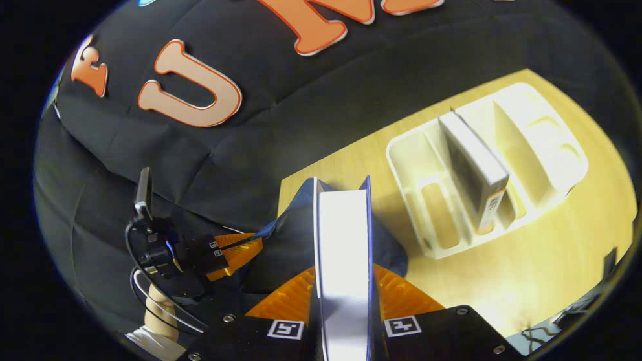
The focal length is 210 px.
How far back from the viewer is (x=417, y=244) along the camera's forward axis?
0.430 m

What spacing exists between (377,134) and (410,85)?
0.773 ft

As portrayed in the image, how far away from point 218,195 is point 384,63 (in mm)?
682

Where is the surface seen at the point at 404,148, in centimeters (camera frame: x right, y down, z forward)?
(16.6, -7.2, 38.6)

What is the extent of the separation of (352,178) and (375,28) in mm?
486

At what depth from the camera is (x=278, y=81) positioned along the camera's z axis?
0.427 meters

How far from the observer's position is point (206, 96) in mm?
418

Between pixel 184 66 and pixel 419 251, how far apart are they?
0.718 metres

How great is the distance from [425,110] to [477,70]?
0.803 ft

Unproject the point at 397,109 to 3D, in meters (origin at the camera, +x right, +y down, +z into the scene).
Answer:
(0.227, -0.242, 0.562)

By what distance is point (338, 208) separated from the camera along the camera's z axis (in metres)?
0.131

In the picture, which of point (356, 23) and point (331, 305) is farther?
point (356, 23)

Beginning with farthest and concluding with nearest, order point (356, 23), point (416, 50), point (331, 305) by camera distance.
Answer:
point (416, 50) → point (356, 23) → point (331, 305)

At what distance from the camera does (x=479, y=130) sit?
33.7 centimetres

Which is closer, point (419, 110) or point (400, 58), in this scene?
point (400, 58)

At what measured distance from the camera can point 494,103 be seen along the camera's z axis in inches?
10.73

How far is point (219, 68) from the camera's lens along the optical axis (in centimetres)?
35.4

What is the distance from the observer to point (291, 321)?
6.9 centimetres

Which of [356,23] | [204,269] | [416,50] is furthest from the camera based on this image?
[416,50]

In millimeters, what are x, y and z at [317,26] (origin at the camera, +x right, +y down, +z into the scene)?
(-14, -335, 295)

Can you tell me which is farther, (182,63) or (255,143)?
(255,143)

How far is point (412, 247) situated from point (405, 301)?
40.4 centimetres

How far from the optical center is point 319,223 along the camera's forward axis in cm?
13.1
